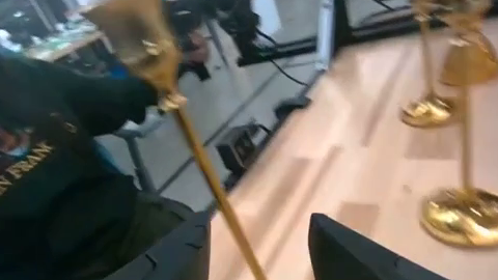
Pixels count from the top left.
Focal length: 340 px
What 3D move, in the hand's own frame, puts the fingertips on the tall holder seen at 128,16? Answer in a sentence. The TCP reaches the tall holder seen at 128,16 after a tool-frame translation of 44 mm to the left, 64 mm up and 25 mm forward.
